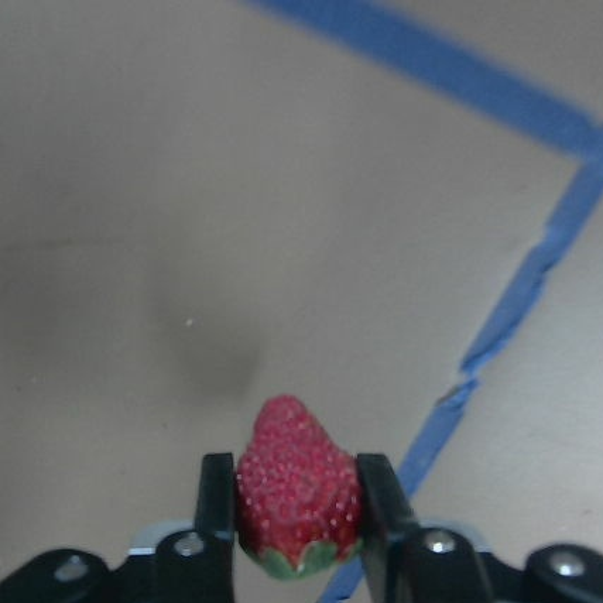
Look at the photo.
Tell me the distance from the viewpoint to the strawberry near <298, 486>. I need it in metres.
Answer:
~0.139 metres
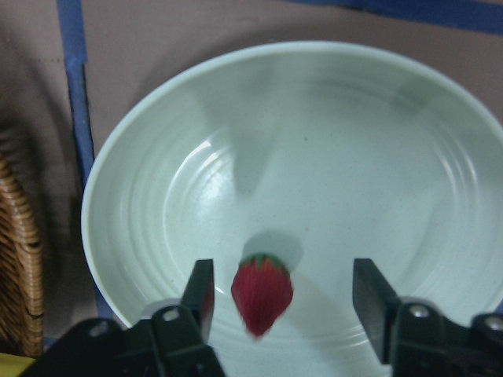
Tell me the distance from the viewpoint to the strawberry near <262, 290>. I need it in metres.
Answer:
~0.186 metres
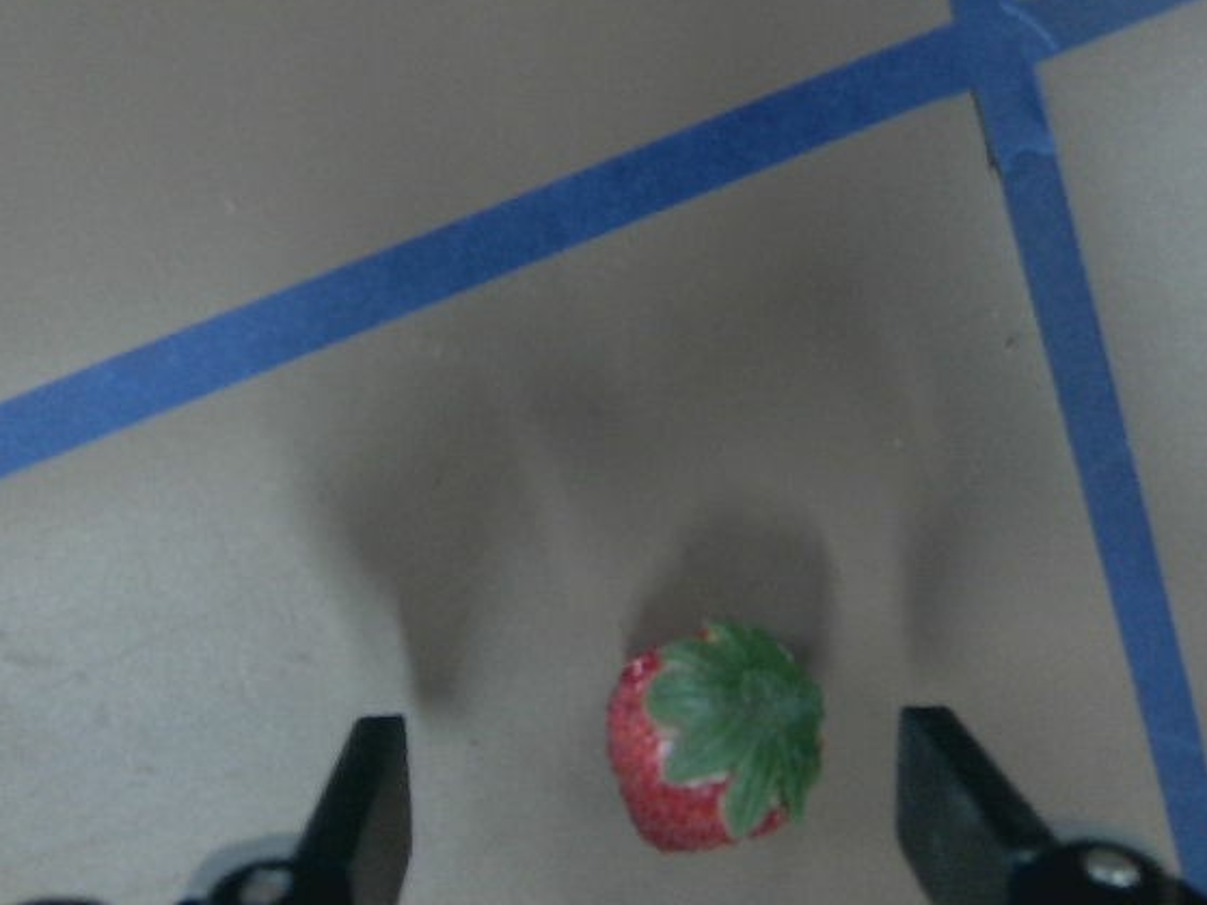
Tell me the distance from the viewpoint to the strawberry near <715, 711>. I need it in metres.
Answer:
~0.139 metres
